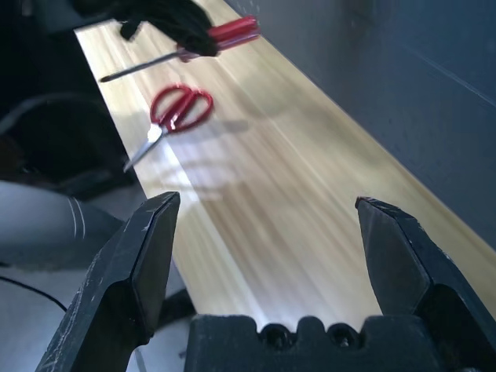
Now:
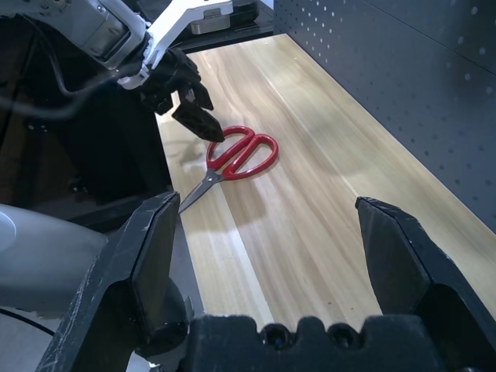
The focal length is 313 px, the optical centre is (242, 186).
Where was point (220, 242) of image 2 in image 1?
[171, 184]
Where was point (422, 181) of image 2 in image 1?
[333, 115]
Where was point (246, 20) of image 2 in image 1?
out of view
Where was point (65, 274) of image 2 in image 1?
[38, 229]
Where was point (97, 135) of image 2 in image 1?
[39, 111]
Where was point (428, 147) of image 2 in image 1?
[336, 86]
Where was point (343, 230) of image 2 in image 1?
[271, 161]
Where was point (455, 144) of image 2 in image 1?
[353, 80]
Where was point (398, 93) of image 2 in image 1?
[309, 41]
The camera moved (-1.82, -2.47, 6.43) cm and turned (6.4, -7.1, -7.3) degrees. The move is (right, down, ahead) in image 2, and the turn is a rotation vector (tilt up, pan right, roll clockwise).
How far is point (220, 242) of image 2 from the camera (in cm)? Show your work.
Match in image 1: (171, 184)
Lens distortion: small
With the camera's turn undone = (171, 184) rotated by (-6.4, 7.1, 7.3) degrees = (209, 212)
Parallax in y = 212 - 242 = -30 px
Pixels from centre = 212 - 186 = 26 px
Depth = (focal length * move down - pixels from centre * move ahead) / parallax = (313 * (-2.47) - 26 * 6.43) / (-30) = (-773.11 - 167.18) / (-30) = -940.29 / (-30) = 31.3 cm
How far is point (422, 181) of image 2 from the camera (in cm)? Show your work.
Match in image 1: (333, 115)
Lens distortion: small
With the camera's turn undone = (333, 115) rotated by (-6.4, 7.1, 7.3) degrees = (381, 163)
Parallax in x = 381 - 422 = -41 px
Pixels from centre = 381 - 242 = 139 px
Depth = (focal length * move right - pixels from centre * move ahead) / parallax = (313 * (-1.82) - 139 * 6.43) / (-41) = (-569.66 - 893.77) / (-41) = -1463.43 / (-41) = 35.7 cm
